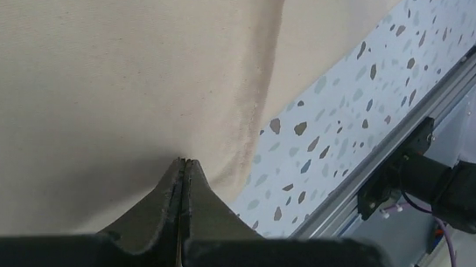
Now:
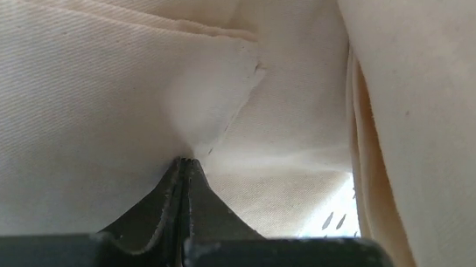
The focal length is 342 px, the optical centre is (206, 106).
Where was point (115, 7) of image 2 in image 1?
out of view
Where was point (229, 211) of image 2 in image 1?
on the gripper
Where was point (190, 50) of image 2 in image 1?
out of view
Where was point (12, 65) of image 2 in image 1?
out of view
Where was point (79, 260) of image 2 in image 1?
on the gripper
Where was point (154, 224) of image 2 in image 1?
on the gripper
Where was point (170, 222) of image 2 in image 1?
on the gripper
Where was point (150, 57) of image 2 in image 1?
out of view
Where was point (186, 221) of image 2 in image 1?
on the gripper
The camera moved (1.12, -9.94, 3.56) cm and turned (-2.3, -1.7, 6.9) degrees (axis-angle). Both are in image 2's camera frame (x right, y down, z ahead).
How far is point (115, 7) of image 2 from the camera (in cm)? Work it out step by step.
In image 1: out of view, so can't triangulate
Depth ≈ 11.1 cm
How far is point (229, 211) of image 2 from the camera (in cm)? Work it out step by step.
In image 1: it moves with the camera, so can't triangulate
Depth ≈ 8.9 cm
